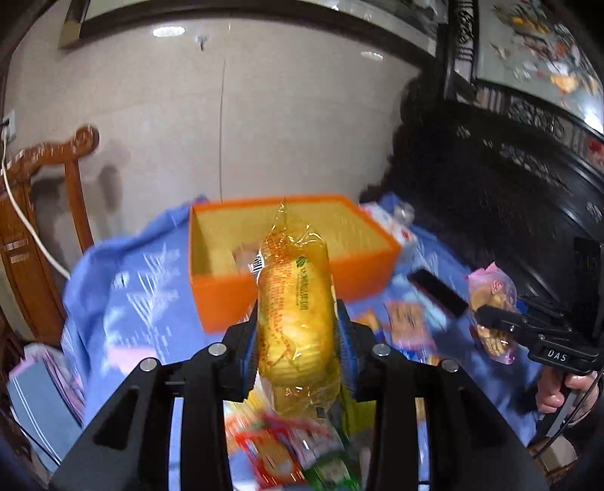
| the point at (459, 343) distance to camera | 33.5 centimetres. |
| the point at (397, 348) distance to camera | 31.5 centimetres. |
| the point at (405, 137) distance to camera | 53.8 centimetres. |
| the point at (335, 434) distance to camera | 20.6 centimetres. |
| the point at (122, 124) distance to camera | 35.2 centimetres. |
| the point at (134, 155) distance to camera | 40.9 centimetres. |
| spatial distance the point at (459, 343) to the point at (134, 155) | 79.3 centimetres. |
